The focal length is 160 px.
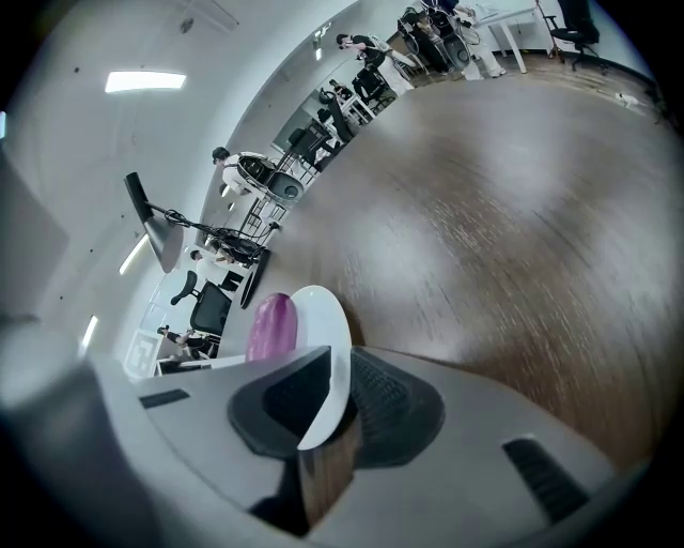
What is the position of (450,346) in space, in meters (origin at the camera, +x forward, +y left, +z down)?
(0.069, -0.056, 0.038)

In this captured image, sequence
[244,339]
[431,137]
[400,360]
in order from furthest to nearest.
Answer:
[244,339] → [431,137] → [400,360]

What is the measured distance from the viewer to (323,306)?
0.150m

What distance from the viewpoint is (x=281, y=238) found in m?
0.449

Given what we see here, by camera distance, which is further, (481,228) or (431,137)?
(431,137)

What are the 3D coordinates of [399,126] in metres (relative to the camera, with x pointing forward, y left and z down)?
(0.217, -0.101, -0.252)

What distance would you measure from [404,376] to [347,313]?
0.077m

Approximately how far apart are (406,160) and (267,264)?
0.421m

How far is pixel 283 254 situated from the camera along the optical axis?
0.359 metres

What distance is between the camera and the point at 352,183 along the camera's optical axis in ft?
0.798

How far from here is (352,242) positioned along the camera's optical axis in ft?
0.567

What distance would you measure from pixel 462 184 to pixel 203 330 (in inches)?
69.15

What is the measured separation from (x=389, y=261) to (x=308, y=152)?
9.632 feet

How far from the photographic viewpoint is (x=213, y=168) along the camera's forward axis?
101.15 inches

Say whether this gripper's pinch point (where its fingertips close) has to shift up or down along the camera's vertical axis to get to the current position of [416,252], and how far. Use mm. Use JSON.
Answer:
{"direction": "up", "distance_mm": 67}

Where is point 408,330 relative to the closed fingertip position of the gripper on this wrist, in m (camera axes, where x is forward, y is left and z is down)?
(-0.016, -0.048, -0.018)

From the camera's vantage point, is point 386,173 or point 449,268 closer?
point 449,268

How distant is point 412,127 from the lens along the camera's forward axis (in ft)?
0.608

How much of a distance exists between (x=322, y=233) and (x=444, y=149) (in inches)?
7.47

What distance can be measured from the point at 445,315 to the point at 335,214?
20.6 cm

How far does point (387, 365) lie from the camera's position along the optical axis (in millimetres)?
78

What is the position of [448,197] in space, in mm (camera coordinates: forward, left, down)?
(104, -81, -56)

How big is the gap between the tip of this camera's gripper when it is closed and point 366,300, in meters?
0.045

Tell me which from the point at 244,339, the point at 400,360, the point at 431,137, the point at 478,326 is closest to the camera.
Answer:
the point at 478,326

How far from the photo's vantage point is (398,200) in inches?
5.73

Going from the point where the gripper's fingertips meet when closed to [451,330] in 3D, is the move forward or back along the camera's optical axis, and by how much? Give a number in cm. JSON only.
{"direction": "back", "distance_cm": 3.4}

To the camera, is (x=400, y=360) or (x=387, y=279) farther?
(x=387, y=279)
